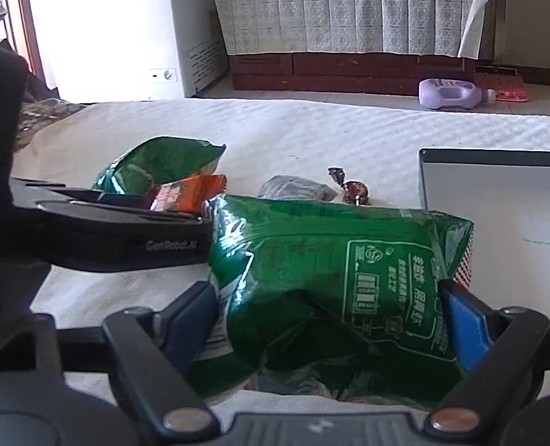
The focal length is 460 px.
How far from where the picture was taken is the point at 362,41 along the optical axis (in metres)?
1.871

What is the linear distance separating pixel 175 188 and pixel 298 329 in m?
0.188

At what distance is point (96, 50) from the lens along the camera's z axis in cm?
207.6

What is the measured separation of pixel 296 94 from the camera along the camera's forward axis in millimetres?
2095

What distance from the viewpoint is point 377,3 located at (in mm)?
1738

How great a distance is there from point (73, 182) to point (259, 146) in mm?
236

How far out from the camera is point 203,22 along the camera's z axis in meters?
2.112

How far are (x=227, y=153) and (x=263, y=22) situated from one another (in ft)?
5.462

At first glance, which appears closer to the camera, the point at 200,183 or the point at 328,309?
the point at 328,309

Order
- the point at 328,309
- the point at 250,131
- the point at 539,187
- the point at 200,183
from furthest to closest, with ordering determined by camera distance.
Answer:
the point at 250,131 → the point at 539,187 → the point at 200,183 → the point at 328,309

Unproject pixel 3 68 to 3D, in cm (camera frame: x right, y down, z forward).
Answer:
(-9.4, -4.9, 12.9)

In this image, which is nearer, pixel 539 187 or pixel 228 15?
pixel 539 187

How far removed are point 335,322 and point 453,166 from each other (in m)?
0.331

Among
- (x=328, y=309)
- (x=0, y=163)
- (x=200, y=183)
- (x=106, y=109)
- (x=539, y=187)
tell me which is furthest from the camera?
(x=106, y=109)

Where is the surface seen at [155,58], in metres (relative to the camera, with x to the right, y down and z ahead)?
(-0.577, -0.764, 2.000)

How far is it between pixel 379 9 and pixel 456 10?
0.336 meters

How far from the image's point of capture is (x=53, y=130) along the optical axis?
678 millimetres

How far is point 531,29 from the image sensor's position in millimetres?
1897

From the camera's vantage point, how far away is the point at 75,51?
2118 mm

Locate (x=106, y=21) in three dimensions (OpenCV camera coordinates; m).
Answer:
(-0.848, -0.958, 1.962)

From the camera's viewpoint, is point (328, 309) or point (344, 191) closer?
point (328, 309)

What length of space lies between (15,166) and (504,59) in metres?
2.266

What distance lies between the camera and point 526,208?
14.45 inches
